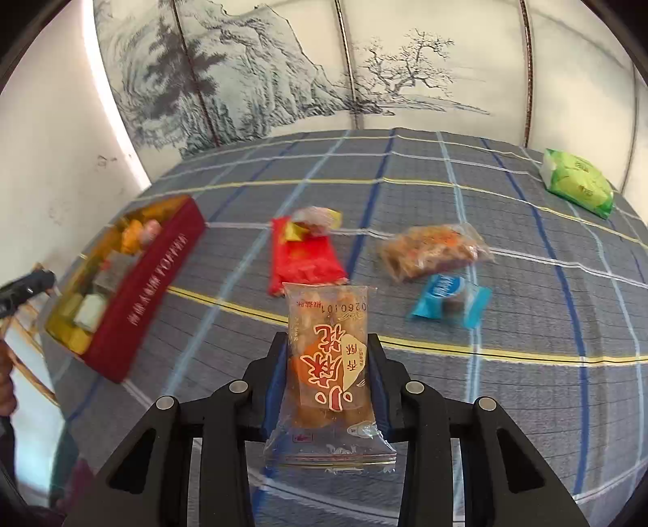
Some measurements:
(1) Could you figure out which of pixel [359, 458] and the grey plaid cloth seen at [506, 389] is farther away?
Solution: The grey plaid cloth seen at [506, 389].
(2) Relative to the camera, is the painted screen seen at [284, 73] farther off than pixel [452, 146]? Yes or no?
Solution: Yes.
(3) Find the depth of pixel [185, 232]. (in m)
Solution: 0.261 m.
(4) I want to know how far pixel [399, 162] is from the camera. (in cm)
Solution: 34.7 cm.
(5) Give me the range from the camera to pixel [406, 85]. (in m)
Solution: 0.487 m.
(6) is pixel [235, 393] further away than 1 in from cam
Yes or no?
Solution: Yes.
